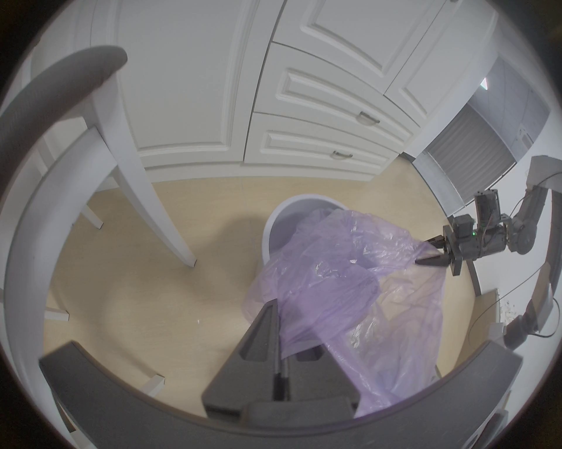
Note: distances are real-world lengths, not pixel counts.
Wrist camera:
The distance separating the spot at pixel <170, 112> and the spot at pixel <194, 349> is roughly 23.0 in.
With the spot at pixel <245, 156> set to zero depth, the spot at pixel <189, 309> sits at -6.1 in.
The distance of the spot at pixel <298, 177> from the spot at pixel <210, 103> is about 18.1 in.
